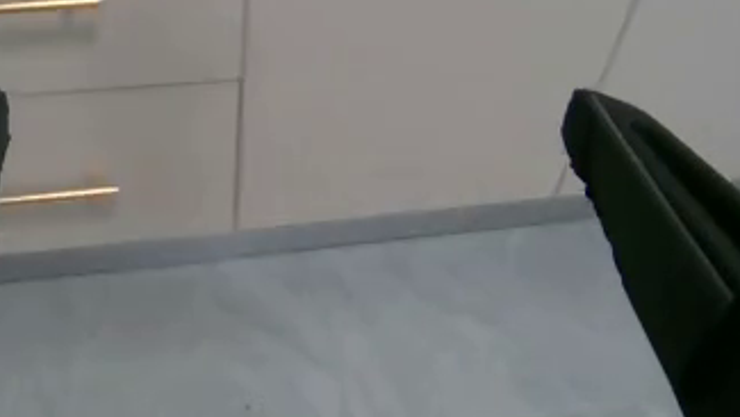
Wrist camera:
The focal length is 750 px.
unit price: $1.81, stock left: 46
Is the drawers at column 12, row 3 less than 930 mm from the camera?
yes
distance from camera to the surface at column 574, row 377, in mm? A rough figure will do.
about 951 mm
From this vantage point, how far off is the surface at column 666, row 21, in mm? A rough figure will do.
about 905 mm
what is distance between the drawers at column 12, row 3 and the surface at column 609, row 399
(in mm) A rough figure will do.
about 786 mm
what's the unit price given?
the unit price is $1.81.
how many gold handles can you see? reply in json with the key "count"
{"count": 2}
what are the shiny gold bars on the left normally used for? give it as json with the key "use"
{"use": "pulling drawers open"}
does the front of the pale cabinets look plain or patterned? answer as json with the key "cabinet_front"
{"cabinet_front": "plain"}
